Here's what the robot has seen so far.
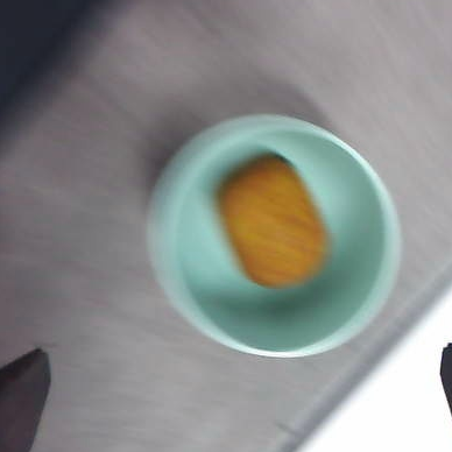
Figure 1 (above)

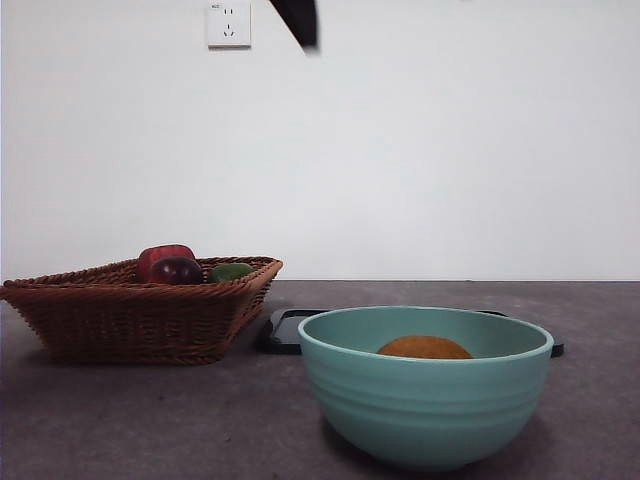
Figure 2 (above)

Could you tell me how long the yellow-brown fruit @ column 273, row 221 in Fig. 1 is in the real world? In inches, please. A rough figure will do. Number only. 3
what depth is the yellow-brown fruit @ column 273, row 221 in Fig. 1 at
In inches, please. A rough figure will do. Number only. 11
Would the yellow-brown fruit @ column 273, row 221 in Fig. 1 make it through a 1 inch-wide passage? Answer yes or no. no
